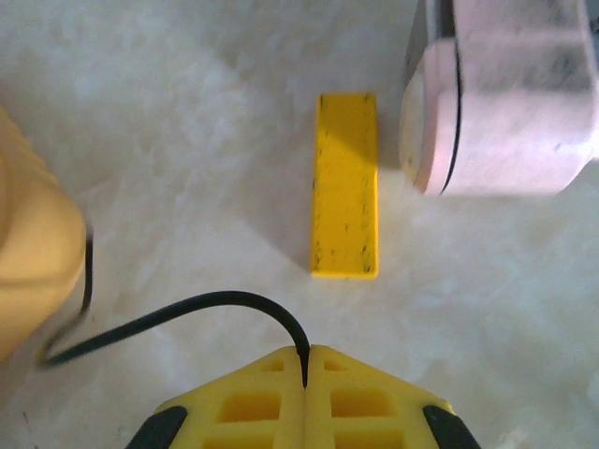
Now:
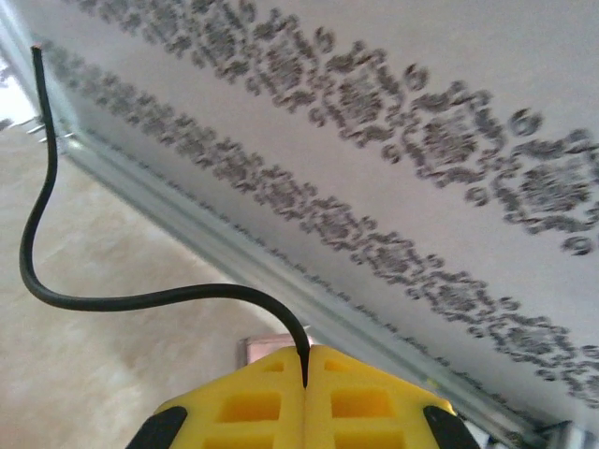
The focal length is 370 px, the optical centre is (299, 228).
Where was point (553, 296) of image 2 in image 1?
out of view
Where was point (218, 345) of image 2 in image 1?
[365, 42]
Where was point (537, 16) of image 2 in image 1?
out of view
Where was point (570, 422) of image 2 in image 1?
out of view
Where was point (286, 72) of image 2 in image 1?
out of view
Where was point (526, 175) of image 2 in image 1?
out of view
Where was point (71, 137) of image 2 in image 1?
out of view
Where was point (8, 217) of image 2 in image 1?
out of view
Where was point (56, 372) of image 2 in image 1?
[132, 68]
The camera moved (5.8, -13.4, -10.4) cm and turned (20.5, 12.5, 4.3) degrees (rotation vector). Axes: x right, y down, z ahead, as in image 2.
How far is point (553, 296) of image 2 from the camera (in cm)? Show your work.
In image 1: out of view, so can't triangulate
Estimated depth ≈ 23.6 cm
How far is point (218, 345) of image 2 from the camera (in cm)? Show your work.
In image 1: (365, 42)
Lens distortion: small
With the camera's turn undone = (365, 42) rotated by (-20.5, -12.5, -4.3) degrees = (272, 188)
Disparity in y = 188 − 345 = -157 px
Pixels from centre = 188 − 228 = -40 px
Depth = (focal length × move down − pixels from centre × move ahead) ÷ disparity = (370 × (-13.4) − (-40) × (-10.4)) ÷ (-157) = (-4958 − 416) ÷ (-157) = -5374 ÷ (-157) = 34.2 cm
